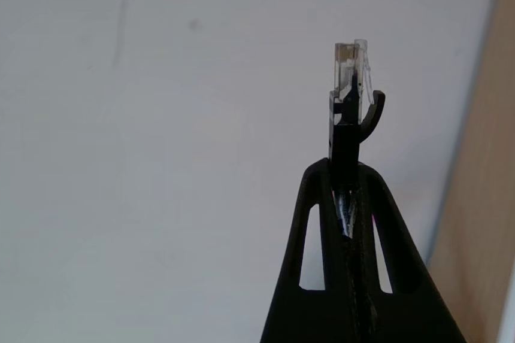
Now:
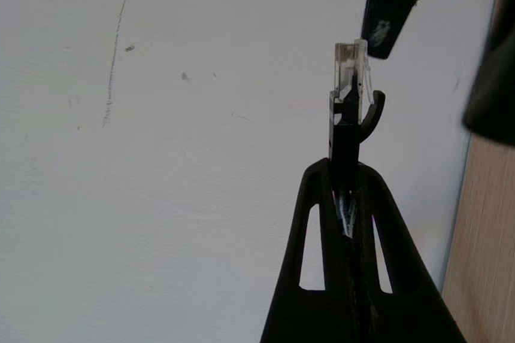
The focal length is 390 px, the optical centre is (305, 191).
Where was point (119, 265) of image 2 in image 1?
[126, 207]
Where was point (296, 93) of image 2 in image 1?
[300, 48]
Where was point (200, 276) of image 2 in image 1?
[203, 222]
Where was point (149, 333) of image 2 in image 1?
[153, 274]
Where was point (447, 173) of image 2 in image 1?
[442, 137]
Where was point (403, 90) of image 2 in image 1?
[405, 52]
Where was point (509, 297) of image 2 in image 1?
[496, 256]
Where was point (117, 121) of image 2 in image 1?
[125, 64]
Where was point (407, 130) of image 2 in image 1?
[406, 92]
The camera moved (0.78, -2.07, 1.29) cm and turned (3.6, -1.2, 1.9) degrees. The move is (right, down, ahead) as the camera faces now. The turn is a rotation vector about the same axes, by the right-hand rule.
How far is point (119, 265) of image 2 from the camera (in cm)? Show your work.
In image 1: (126, 207)
Lens distortion: small
Corrected for the turn = (126, 207) rotated by (-3.6, 1.2, -1.9) degrees = (136, 237)
Disparity in y = 237 - 265 = -28 px
Pixels from centre = 237 - 191 = 46 px
Depth = (focal length * move down - pixels from centre * move ahead) / disparity = (390 * (-2.07) - 46 * 1.29) / (-28) = (-807.3 - 59.34) / (-28) = -866.64 / (-28) = 31.0 cm
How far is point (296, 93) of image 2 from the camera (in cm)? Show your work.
In image 1: (300, 48)
Lens distortion: small
Corrected for the turn = (300, 48) rotated by (-3.6, 1.2, -1.9) degrees = (304, 75)
Disparity in y = 75 - 93 = -18 px
Pixels from centre = 75 - 191 = -116 px
Depth = (focal length * move down - pixels from centre * move ahead) / disparity = (390 * (-2.07) - (-116) * 1.29) / (-18) = (-807.3 - (-149.64)) / (-18) = -657.66 / (-18) = 36.5 cm
